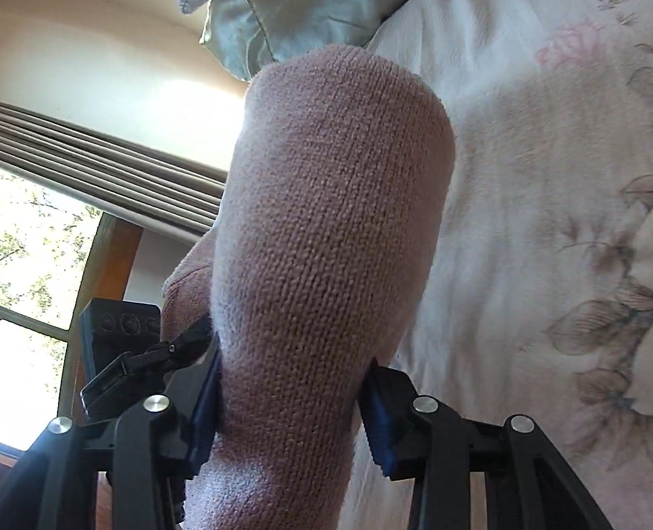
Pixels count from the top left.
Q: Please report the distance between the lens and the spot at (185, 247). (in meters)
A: 1.442 m
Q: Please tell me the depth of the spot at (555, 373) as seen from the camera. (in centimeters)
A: 16.2 cm
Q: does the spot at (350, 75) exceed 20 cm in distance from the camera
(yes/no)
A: no
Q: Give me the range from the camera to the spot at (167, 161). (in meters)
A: 1.322 m
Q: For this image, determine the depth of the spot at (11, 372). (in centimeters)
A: 96.4 cm
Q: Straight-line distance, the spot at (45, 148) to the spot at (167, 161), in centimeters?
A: 58.1 cm
